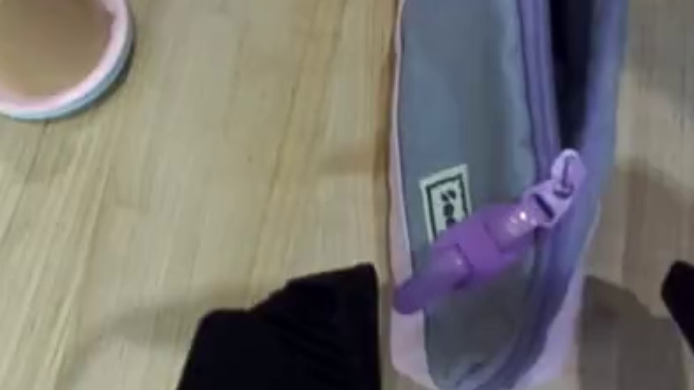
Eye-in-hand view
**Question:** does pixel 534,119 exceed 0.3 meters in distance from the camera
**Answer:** No.

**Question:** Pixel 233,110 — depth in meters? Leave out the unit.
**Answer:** 0.297

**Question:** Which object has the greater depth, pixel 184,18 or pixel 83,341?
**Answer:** pixel 184,18

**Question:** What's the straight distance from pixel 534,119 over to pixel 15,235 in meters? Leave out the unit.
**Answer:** 0.223

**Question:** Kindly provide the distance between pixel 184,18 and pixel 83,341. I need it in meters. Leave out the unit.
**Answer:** 0.153

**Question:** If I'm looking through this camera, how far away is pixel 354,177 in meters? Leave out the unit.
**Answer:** 0.286

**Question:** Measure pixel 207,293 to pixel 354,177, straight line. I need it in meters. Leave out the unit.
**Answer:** 0.081

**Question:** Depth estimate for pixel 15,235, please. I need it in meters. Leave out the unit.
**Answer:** 0.283

